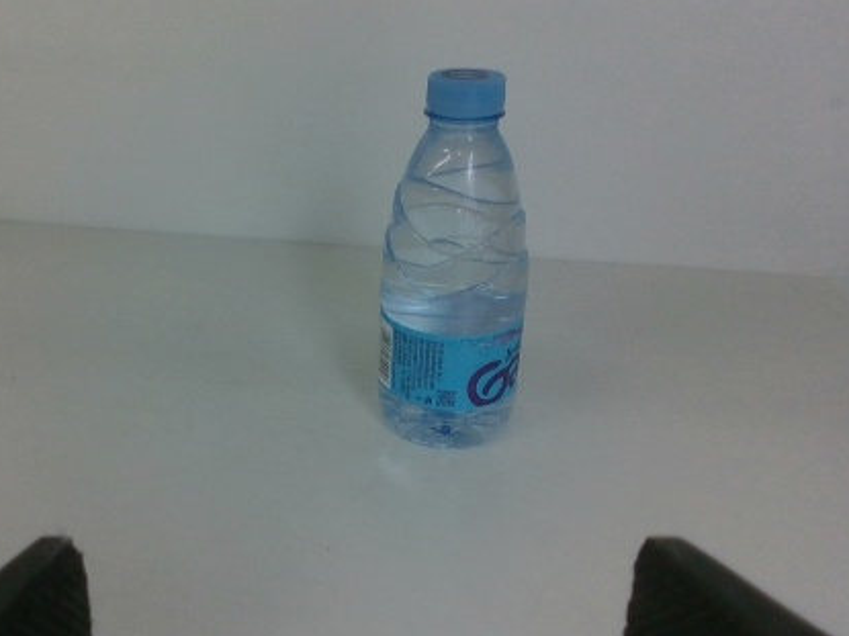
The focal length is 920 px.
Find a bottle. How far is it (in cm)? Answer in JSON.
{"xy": [457, 236], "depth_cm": 37.8}
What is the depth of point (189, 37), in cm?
59.8
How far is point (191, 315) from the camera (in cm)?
55.5
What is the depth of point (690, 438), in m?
0.440
